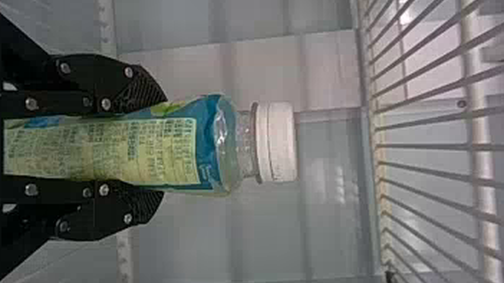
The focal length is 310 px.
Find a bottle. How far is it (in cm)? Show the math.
Position in the image: (187, 147)
Opposite edges: (150, 107), (150, 188)
Apparent size = 188 - 107 = 81 px
Actual size ~ 3.9 cm
Distance from the camera = focal length * actual size / apparent size = 310 * 3.9 / 81 = 14.9 cm
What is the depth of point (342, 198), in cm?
35.3
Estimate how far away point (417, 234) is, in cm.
23.2
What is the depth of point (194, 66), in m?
0.341
